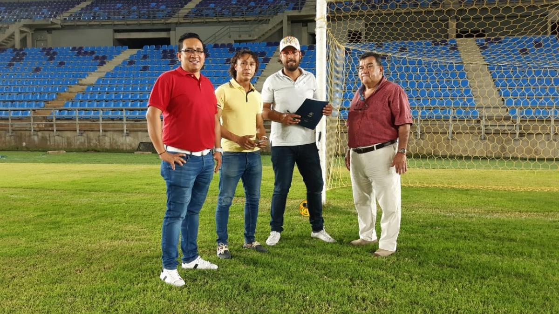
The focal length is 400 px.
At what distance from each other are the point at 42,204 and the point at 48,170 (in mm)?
3821

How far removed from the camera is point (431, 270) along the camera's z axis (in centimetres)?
272

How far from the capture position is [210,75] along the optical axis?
55.9ft

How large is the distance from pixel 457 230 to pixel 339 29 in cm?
599

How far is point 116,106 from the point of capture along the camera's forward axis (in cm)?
1536

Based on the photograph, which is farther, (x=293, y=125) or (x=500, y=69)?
(x=500, y=69)

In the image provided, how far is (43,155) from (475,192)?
469 inches

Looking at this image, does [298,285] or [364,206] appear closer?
[298,285]

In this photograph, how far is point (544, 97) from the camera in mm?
11758

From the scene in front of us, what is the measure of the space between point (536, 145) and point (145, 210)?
10720 millimetres

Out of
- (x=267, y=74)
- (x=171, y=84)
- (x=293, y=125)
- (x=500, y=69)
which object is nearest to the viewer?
(x=171, y=84)

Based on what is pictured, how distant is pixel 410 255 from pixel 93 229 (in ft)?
9.35

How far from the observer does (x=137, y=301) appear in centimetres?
224

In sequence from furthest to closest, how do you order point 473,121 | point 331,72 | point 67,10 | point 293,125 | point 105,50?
point 67,10 → point 105,50 → point 473,121 → point 331,72 → point 293,125

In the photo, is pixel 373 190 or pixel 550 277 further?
pixel 373 190

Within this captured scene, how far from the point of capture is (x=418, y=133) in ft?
36.9

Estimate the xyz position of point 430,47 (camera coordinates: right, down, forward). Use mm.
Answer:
(5656, -4096, 15023)

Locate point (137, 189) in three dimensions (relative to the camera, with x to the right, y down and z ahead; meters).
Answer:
(-2.09, 0.48, 5.91)

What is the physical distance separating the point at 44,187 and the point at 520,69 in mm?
12808

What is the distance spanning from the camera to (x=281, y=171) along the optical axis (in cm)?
331

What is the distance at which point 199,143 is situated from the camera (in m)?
2.46

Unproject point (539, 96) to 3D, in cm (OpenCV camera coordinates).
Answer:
(765, -178, 1180)

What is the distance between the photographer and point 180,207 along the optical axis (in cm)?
248
